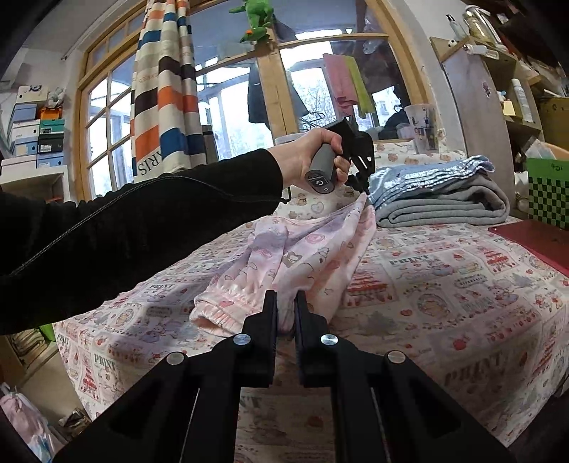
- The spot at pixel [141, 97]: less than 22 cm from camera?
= No.
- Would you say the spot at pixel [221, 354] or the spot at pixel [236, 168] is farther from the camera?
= spot at pixel [236, 168]
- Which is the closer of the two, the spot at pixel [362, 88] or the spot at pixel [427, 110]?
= spot at pixel [427, 110]
